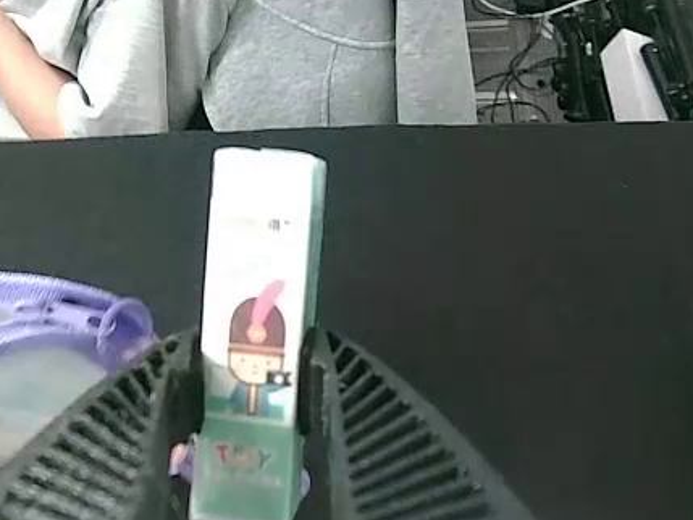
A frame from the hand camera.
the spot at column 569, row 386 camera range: 40.8 centimetres
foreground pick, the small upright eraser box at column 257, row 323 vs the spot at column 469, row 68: The small upright eraser box at column 257, row 323
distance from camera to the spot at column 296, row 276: 13.2 centimetres
